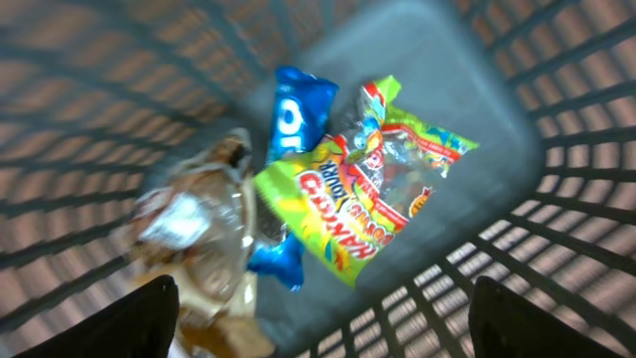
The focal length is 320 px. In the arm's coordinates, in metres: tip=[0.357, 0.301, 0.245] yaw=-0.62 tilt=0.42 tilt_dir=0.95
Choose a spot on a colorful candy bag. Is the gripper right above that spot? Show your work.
Colorful candy bag: pixel (348, 203)
Where the gripper would land: (317, 213)
Offset right in the picture ~ 0.026 m
Offset up in the picture ~ 0.009 m
Picture right, in the arm's axes = (cos(yaw), sin(yaw)) = (cos(-0.62), sin(-0.62)) = (0.814, -0.581)
Picture up, in the arm's axes = (-sin(yaw), cos(yaw)) = (0.581, 0.814)
Move = offset right * picture right + offset up * picture up = 0.026 * (0.814, -0.581) + 0.009 * (0.581, 0.814) = (0.026, -0.008) m
Target = tip + move = (0.357, 0.301) + (0.026, -0.008) = (0.383, 0.293) m
Distance to move = sqrt(0.026**2 + (-0.008)**2) = 0.027 m
Lined up (within 0.02 m)? 0.027 >= 0.02, so no
